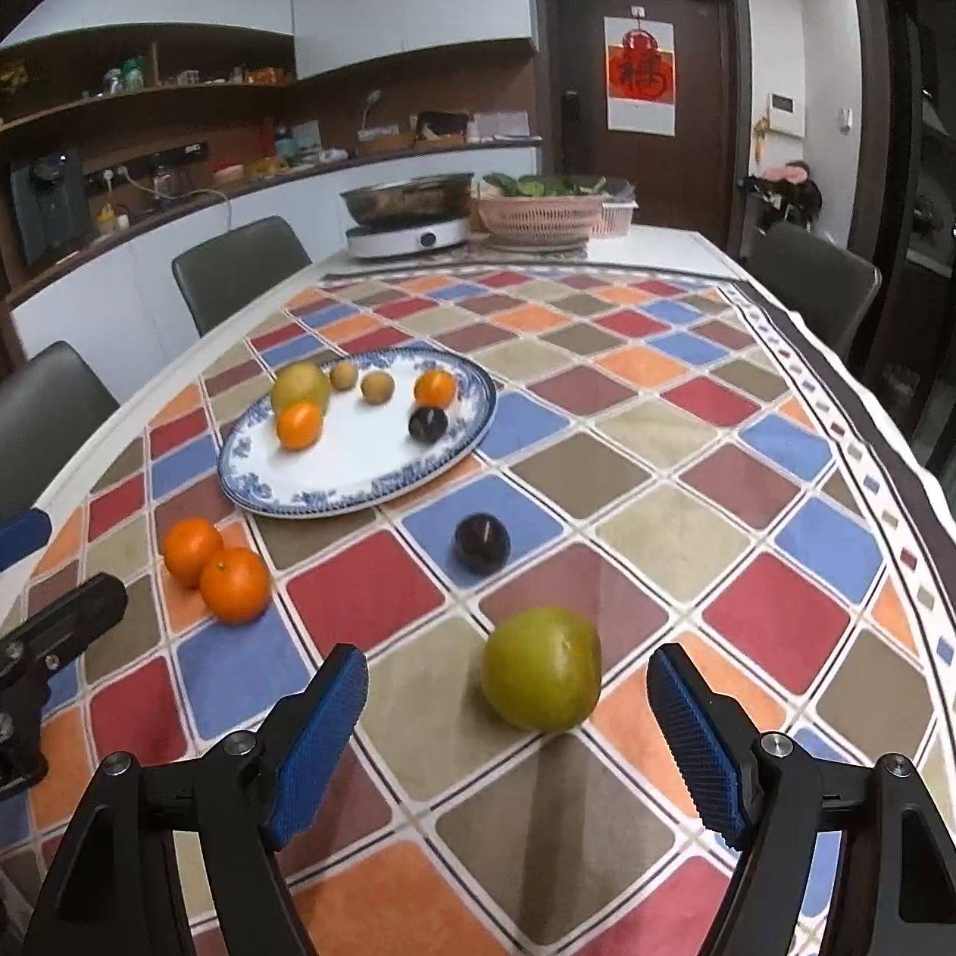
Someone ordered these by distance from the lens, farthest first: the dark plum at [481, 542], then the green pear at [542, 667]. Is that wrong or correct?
correct
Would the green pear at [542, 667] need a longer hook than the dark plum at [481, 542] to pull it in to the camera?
no
